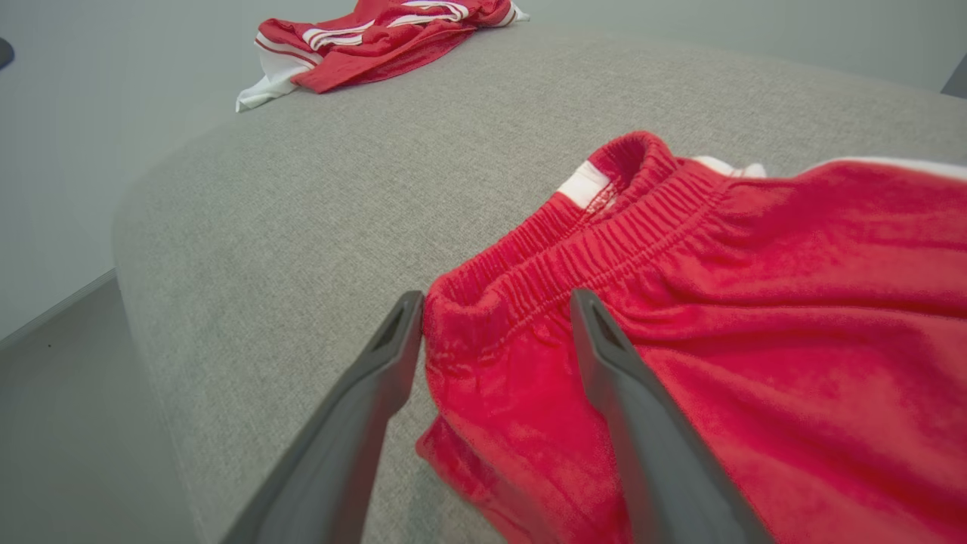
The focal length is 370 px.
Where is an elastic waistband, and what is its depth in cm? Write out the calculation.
Location: (572, 244)
Edge pixels: (433, 357), (678, 159)
Apparent span = √((678 − 433)² + (357 − 159)²) = 315 px
Real span ≈ 10.2 cm
Depth = focal length × real span ÷ apparent span = 370 × 10.2 ÷ 315 = 12.0 cm
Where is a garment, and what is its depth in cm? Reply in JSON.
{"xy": [780, 284], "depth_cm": 10.2}
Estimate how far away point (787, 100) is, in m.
0.223
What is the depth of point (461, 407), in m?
0.103
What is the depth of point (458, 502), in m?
0.120
